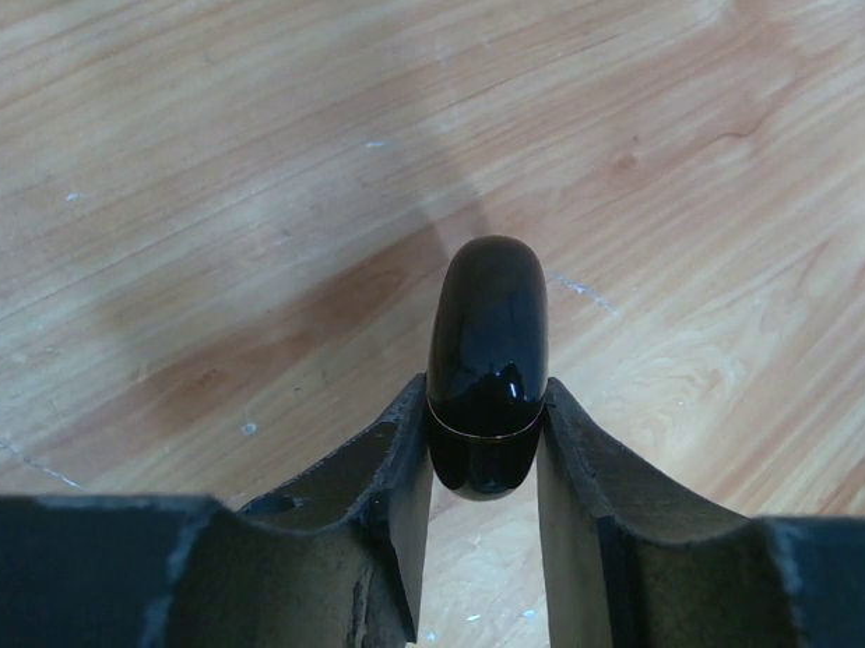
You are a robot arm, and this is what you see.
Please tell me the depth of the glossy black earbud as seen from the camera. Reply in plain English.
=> The z-distance from the camera to the glossy black earbud is 11.0 cm.
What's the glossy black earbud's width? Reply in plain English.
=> The width across the glossy black earbud works out to 2.2 cm.
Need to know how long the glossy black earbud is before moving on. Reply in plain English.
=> The length of the glossy black earbud is about 5.4 cm.
